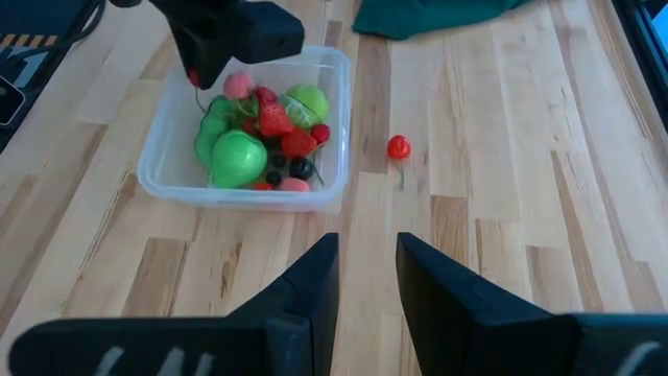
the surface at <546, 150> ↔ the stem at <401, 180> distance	17.2 centimetres
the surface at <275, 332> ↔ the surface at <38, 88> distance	52.5 centimetres
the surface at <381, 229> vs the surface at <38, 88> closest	The surface at <381, 229>
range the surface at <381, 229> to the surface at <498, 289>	26.4 centimetres
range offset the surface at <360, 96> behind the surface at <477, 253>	8.5 centimetres
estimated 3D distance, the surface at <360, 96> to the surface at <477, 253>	21.9 centimetres
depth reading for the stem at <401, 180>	35.5 centimetres
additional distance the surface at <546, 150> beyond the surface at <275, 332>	33.8 centimetres
